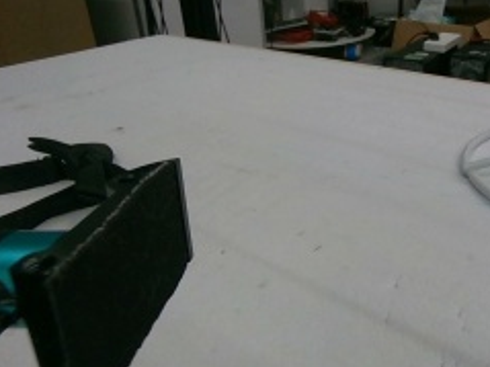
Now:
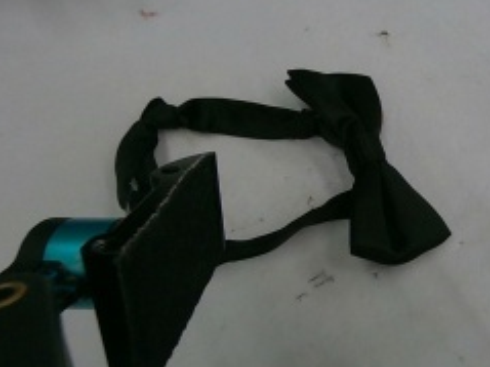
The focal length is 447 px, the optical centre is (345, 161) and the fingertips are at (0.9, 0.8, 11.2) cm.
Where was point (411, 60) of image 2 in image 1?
[140, 134]
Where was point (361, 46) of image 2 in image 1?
[102, 137]
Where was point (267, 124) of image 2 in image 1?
[16, 178]
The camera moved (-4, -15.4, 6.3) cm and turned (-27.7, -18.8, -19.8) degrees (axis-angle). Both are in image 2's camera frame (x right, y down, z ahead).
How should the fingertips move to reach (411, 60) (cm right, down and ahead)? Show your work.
Same point in image 1: (140, 134)
Lens distortion: small
Corrected for the turn = (140, 134) rotated by (27.7, 18.8, 19.8) degrees = (340, -146)
Disparity in y = -146 − 60 = -206 px
Pixels from centre = -146 − 161 = -307 px
Depth = (focal length × move down − pixels from centre × move ahead) / disparity = (447 × (-15.4) − (-307) × 6.3) / (-206) = (-6883.8 − (-1934.1)) / (-206) = -4949.7 / (-206) = 24.0 cm
Right of the camera = (x − centre x) × depth / focal length = (411 − 345) × 24.0 / 447 = 3.5 cm
Down from the camera = (y − centre y) × depth / focal length = (60 − 161) × 24.0 / 447 = -5.4 cm
From the fingertips = (right, down, depth) − fingertips = (3.5, -5.4, 24.0) − (0.9, 0.8, 11.2) = (2.6, -6.2, 12.8) cm
Between the fingers? no
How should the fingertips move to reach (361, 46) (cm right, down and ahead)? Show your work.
Same point in image 1: (102, 137)
Lens distortion: small
Corrected for the turn = (102, 137) rotated by (27.7, 18.8, 19.8) degrees = (303, -153)
Disparity in y = -153 − 46 = -199 px
Pixels from centre = -153 − 161 = -314 px
Depth = (focal length × move down − pixels from centre × move ahead) / disparity = (447 × (-15.4) − (-314) × 6.3) / (-199) = (-6883.8 − (-1978.2)) / (-199) = -4905.6 / (-199) = 24.7 cm
Right of the camera = (x − centre x) × depth / focal length = (361 − 345) × 24.7 / 447 = 0.9 cm
Down from the camera = (y − centre y) × depth / focal length = (46 − 161) × 24.7 / 447 = -6.4 cm
From the fingertips = (right, down, depth) − fingertips = (0.9, -6.4, 24.7) − (0.9, 0.8, 11.2) = (0.0, -7.2, 13.5) cm
Between the fingers? no
